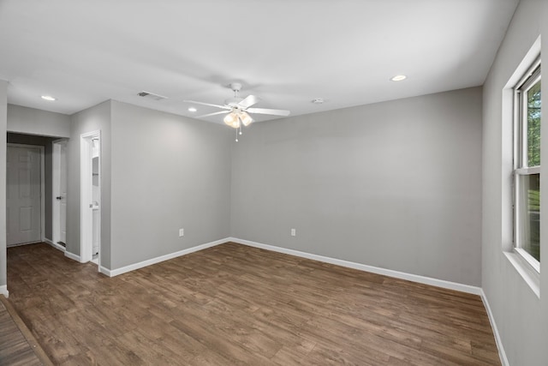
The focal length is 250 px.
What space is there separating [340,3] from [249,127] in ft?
12.4

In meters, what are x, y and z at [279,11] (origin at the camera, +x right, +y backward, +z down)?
(0.04, -1.71, -1.15)

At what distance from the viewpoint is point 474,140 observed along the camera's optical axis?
309 cm

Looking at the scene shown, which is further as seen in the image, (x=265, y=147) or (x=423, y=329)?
(x=265, y=147)

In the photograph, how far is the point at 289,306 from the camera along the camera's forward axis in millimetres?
2844

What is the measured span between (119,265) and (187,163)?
6.43 feet

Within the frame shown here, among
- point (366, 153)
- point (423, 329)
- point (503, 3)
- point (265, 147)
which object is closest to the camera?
point (503, 3)

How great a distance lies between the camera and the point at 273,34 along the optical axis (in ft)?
6.51

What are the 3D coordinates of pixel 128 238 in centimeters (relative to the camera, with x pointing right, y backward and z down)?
(-220, -383, 84)

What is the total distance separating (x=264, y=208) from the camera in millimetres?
5055

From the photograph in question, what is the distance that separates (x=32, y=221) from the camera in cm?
540

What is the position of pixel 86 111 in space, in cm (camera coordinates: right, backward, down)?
(-301, -409, -116)

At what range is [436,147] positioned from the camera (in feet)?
11.0

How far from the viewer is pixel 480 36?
6.48 feet

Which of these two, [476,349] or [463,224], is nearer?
[476,349]

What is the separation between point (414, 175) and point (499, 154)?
135cm

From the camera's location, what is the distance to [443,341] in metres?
2.23

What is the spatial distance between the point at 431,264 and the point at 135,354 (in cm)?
348

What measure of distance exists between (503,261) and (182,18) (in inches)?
119

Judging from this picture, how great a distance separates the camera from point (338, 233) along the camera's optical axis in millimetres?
4152

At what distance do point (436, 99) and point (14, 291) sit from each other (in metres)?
5.81

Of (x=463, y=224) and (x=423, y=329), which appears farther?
(x=463, y=224)

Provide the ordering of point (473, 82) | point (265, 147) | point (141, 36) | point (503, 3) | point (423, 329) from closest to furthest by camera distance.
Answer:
point (503, 3), point (141, 36), point (423, 329), point (473, 82), point (265, 147)
